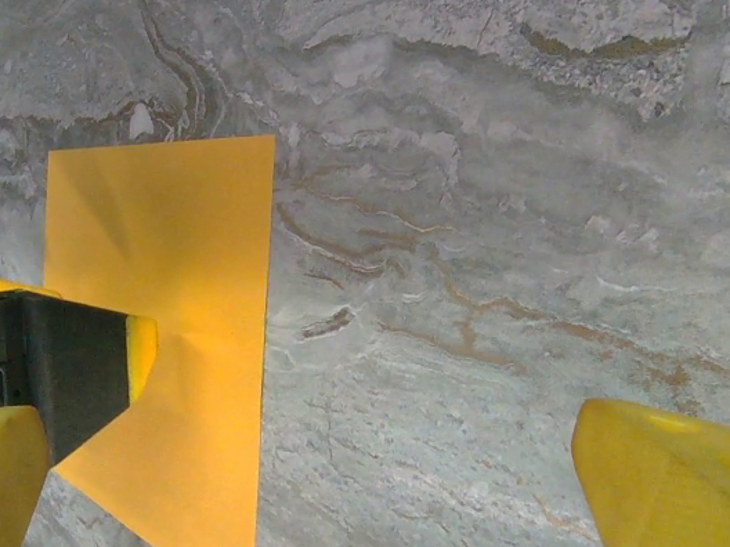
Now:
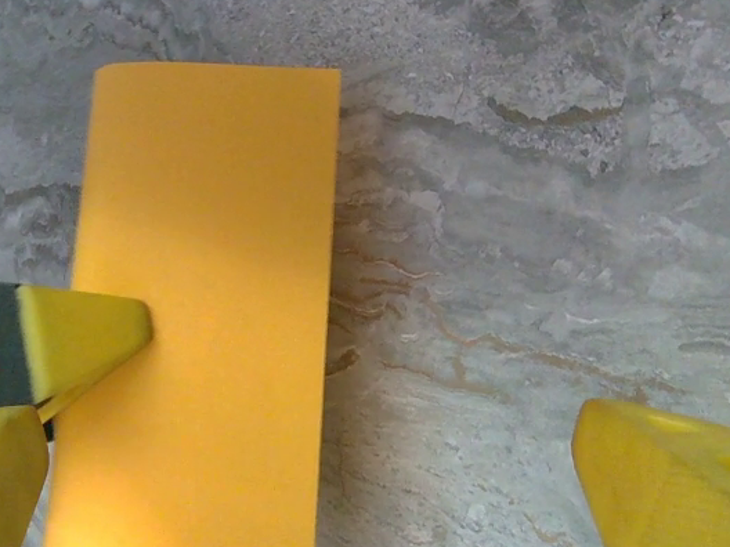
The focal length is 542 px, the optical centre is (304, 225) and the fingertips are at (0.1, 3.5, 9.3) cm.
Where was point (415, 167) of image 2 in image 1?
[429, 105]
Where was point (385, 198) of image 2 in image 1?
[391, 140]
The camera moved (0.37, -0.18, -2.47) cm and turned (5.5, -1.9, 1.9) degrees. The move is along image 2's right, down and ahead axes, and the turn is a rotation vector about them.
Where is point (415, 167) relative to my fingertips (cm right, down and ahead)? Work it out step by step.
In image 1: (429, 105)
Lens distortion: small
Without the rotation = (429, 105) rotated by (-5.5, 1.9, -1.9) degrees = (443, 154)
Disparity in x = 443 - 415 = 28 px
Pixels from centre = 443 - 304 = 139 px
Depth = (focal length * move right - pixels from centre * move ahead) / disparity = (542 * 0.37 - 139 * (-2.47)) / 28 = (200.54 - (-343.33)) / 28 = 543.87 / 28 = 19.4 cm
Right of the camera = (x - centre x) * depth / focal length = (415 - 304) * 19.4 / 542 = 4.0 cm
Down from the camera = (y - centre y) * depth / focal length = (167 - 225) * 19.4 / 542 = -2.1 cm
Offset = (right, down, depth) - fingertips = (4.0, -2.1, 19.4) - (0.1, 3.5, 9.3) = (3.9, -5.6, 10.1) cm
Between the fingers? no
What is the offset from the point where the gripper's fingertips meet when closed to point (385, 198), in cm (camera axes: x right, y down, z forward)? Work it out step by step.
In image 1: (391, 140)
Lens distortion: small
Without the rotation = (391, 140) rotated by (-5.5, 1.9, -1.9) degrees = (407, 189)
Disparity in x = 407 - 385 = 22 px
Pixels from centre = 407 - 304 = 103 px
Depth = (focal length * move right - pixels from centre * move ahead) / disparity = (542 * 0.37 - 103 * (-2.47)) / 22 = (200.54 - (-254.41)) / 22 = 454.95 / 22 = 20.7 cm
Right of the camera = (x - centre x) * depth / focal length = (385 - 304) * 20.7 / 542 = 3.1 cm
Down from the camera = (y - centre y) * depth / focal length = (198 - 225) * 20.7 / 542 = -1.0 cm
Offset = (right, down, depth) - fingertips = (3.1, -1.0, 20.7) - (0.1, 3.5, 9.3) = (3.0, -4.5, 11.4) cm
Between the fingers? no
